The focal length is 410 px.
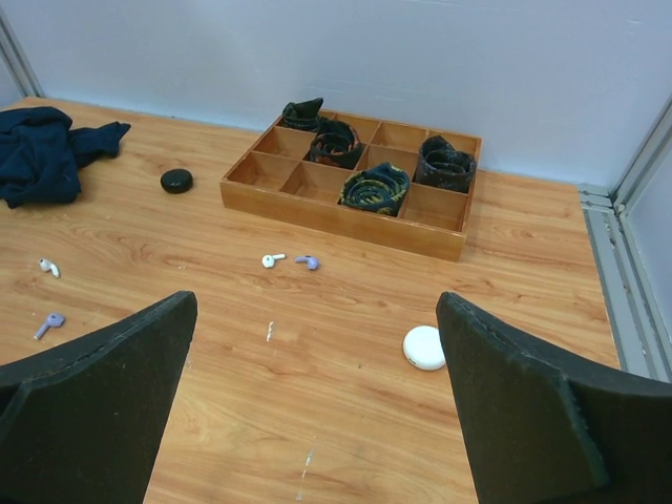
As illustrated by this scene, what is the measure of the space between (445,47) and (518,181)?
245mm

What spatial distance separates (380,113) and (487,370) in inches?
26.68

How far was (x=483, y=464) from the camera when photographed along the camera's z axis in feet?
0.351

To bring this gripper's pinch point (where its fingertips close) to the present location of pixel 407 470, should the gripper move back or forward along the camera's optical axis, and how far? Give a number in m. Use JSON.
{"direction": "forward", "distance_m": 0.208}

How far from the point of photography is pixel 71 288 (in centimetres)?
49.5

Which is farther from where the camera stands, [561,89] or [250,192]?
[561,89]

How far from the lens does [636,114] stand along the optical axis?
0.612 m

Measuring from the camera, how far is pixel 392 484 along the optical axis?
1.142ft

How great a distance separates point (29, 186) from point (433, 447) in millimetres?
619

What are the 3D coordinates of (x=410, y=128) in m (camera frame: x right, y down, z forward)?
(0.134, -0.209, 0.707)

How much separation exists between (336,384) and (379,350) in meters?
0.062

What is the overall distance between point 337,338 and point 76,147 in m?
0.547

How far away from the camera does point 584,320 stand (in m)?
0.475

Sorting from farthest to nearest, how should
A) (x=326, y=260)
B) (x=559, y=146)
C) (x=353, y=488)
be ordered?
(x=559, y=146) > (x=326, y=260) > (x=353, y=488)

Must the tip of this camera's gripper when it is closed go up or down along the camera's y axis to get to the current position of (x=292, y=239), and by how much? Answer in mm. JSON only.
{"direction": "up", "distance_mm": 32}

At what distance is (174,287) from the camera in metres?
0.500

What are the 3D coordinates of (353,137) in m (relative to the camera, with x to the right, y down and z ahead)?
(0.031, -0.173, 0.628)

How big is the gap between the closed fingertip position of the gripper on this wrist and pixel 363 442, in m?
0.277

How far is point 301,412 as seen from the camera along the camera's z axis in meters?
0.393

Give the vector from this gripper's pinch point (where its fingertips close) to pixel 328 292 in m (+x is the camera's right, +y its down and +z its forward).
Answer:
(0.001, 0.033, 0.350)

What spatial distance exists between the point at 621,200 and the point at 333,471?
0.644 meters

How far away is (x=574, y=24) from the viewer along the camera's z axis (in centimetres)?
55.7

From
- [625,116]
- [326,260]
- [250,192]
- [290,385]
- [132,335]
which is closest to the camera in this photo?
[132,335]

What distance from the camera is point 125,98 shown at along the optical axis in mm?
848

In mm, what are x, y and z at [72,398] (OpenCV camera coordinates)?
(-52, 30, 80)

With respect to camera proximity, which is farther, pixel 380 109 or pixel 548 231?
pixel 380 109

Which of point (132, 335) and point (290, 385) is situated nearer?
point (132, 335)
